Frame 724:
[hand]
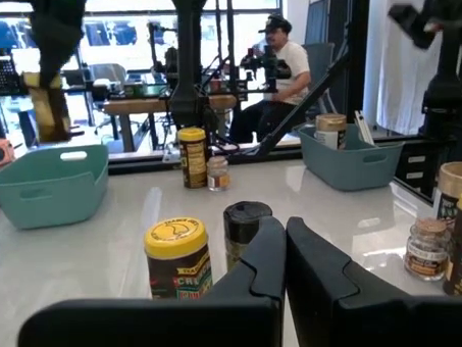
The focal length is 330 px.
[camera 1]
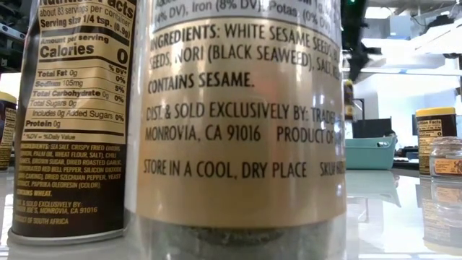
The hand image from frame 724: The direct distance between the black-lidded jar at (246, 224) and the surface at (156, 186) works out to 17.0 inches.
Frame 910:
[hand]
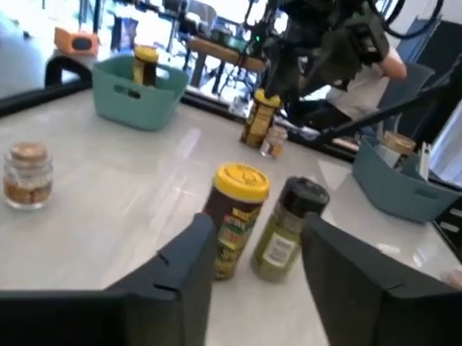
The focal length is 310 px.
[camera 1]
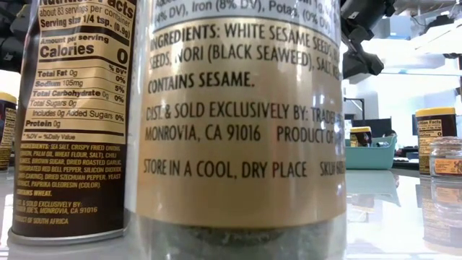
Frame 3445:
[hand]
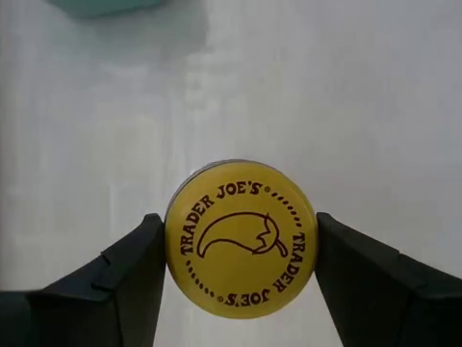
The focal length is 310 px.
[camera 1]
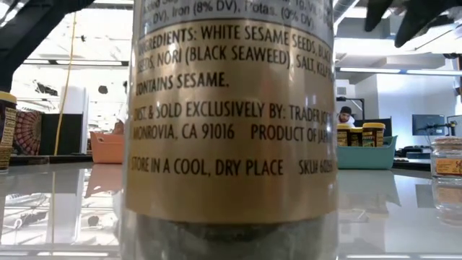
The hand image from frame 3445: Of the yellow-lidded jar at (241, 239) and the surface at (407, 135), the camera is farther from the surface at (407, 135).
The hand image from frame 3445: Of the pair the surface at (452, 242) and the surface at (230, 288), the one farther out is the surface at (452, 242).
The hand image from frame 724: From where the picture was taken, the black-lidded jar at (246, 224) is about 11.5 inches away.
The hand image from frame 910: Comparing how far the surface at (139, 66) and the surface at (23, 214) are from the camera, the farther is the surface at (139, 66).
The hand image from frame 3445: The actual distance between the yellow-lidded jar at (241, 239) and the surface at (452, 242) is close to 9.3 inches.
